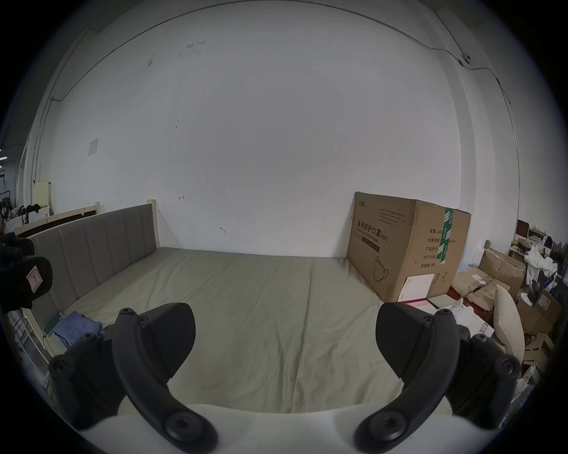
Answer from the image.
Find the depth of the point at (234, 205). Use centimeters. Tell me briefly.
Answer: About 109.5 cm from the camera.
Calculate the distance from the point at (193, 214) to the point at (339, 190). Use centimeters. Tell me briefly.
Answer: Estimated: 104.9 cm.
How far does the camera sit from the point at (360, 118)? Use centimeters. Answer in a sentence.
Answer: The camera is 96.5 cm from the point at (360, 118).
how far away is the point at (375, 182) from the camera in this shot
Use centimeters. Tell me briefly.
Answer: Around 106.7 cm.
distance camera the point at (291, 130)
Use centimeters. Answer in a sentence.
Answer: It's 99.2 cm away.
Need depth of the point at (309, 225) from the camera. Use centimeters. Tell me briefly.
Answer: 114.1 cm.
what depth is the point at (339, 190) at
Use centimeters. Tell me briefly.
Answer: Roughly 109.3 cm.
